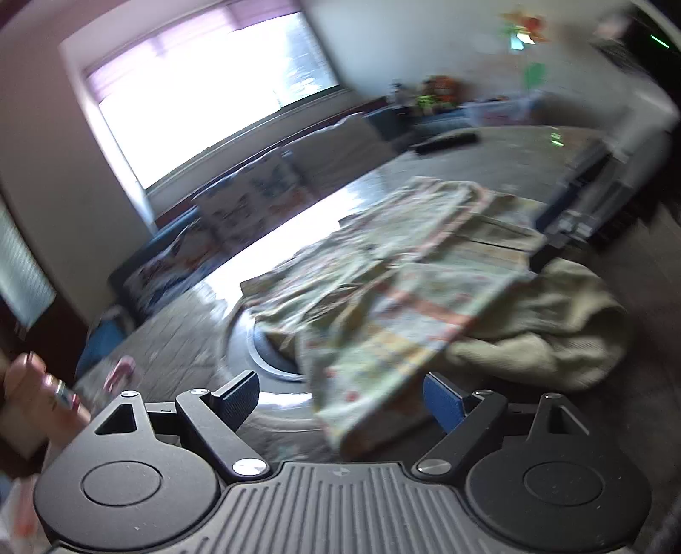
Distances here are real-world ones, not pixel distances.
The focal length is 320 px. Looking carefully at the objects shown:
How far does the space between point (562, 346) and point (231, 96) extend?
3001mm

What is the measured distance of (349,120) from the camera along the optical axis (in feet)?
6.07

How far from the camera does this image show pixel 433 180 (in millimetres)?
446

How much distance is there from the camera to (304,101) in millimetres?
2511

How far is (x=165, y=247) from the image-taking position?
5.418 ft

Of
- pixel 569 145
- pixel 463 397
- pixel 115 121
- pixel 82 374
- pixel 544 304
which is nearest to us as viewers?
pixel 463 397

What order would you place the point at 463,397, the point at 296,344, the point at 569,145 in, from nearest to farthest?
the point at 463,397 → the point at 296,344 → the point at 569,145

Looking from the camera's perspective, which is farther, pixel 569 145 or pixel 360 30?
pixel 360 30

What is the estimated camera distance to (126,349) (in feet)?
1.62

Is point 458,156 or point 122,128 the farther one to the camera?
point 122,128

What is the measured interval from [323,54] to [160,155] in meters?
1.83

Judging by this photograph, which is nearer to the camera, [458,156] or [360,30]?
[458,156]

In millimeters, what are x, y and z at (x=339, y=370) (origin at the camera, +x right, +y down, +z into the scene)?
(-3, 51, 220)

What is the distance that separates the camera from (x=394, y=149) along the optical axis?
79.91 inches

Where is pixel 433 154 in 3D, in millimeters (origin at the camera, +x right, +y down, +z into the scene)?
(198, -316, 621)

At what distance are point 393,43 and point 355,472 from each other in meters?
2.64

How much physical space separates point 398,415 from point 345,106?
309.2cm

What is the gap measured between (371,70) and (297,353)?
2.79 m

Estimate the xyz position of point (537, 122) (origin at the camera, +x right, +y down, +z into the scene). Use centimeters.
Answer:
(102.4, -92.5, 123.6)

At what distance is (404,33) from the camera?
1.64 m

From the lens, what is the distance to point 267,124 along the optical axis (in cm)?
236.9

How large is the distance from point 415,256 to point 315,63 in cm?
313.0

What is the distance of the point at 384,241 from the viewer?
0.38 metres
